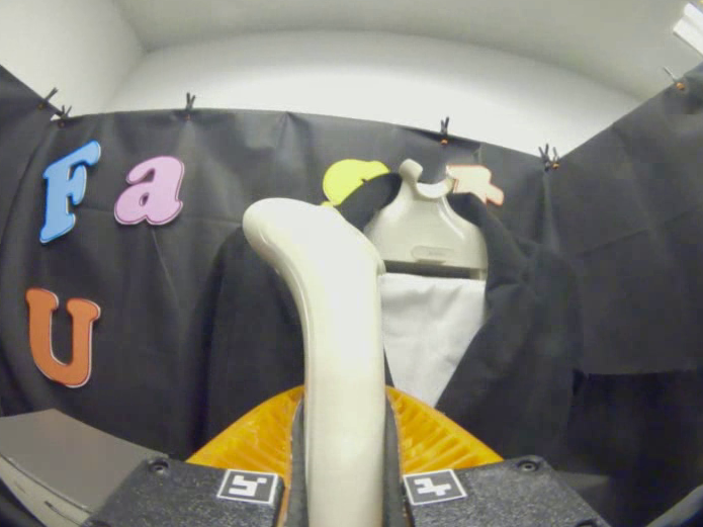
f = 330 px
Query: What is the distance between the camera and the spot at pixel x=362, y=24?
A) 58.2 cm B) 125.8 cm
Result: B
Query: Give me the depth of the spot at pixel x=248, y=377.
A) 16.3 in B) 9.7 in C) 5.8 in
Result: B
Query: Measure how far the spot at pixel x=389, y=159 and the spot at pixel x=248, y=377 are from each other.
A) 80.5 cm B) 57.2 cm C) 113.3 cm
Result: A
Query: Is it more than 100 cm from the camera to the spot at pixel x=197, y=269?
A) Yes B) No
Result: B
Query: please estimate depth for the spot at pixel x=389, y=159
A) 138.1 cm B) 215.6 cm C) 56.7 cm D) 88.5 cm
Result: D
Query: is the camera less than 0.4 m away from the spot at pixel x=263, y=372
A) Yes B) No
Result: A
